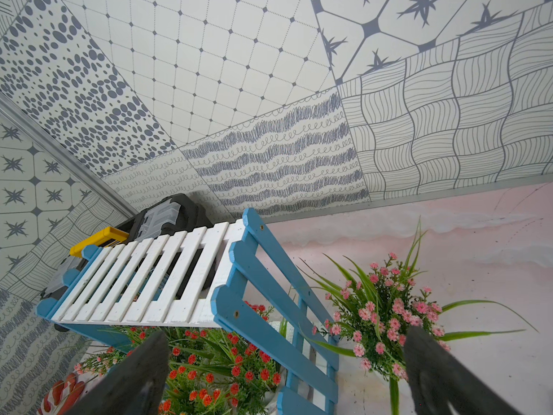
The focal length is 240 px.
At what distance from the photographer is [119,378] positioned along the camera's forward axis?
72 mm

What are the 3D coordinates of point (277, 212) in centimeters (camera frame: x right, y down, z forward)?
(0.3, 1.1, 68.9)

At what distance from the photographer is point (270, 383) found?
0.248 meters

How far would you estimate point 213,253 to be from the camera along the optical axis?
0.241m

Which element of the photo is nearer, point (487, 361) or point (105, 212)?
point (487, 361)

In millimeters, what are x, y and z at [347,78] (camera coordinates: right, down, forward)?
(120, -204, 404)

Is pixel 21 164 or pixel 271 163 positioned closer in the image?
pixel 271 163

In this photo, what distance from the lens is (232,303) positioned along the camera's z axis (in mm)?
191

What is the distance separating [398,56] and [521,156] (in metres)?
0.287

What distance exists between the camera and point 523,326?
30.6cm

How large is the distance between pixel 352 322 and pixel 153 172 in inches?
25.97

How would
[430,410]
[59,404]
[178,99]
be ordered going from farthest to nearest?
[59,404], [178,99], [430,410]

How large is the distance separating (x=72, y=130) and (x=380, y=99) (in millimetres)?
780

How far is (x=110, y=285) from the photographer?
30.1cm

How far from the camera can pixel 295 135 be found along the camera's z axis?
1.656 ft

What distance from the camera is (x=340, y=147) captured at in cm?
49.7

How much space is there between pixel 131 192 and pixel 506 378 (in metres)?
0.951

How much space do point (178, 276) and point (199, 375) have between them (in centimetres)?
12.7

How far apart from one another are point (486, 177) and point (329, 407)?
475 mm

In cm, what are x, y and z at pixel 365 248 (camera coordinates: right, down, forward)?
(18.1, 7.7, 48.8)

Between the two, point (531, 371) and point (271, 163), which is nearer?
point (531, 371)

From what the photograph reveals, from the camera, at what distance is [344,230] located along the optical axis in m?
0.543

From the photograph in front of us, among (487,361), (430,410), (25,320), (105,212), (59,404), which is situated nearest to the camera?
(430,410)
